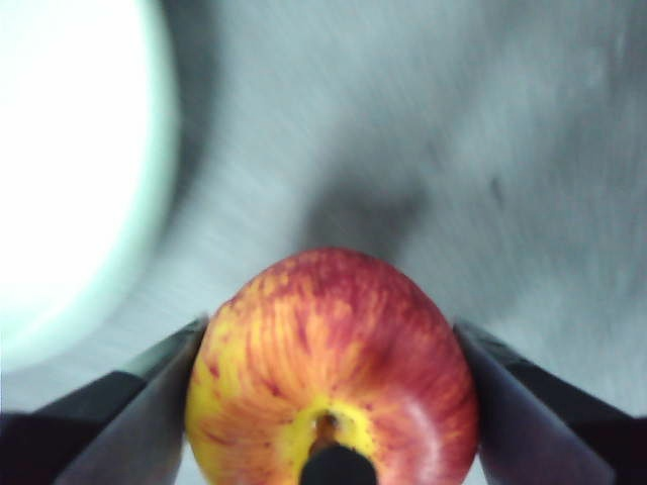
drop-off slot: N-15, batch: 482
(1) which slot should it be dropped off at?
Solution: N-15
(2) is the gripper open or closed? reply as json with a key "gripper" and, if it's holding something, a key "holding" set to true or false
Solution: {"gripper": "closed", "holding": true}
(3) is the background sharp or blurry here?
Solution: pretty blurry
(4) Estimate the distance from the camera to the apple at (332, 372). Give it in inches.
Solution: It's roughly 3.5 inches from the lens.
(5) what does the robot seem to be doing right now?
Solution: picking up or moving an apple
